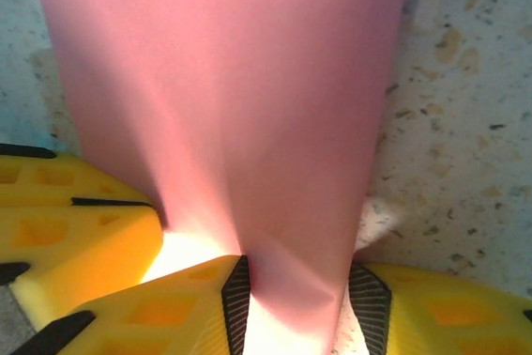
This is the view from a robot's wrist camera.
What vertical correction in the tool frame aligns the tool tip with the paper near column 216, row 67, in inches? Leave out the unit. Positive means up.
2.0

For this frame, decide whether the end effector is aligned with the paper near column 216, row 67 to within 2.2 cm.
No.

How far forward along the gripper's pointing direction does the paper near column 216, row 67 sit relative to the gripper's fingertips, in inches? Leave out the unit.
0.3

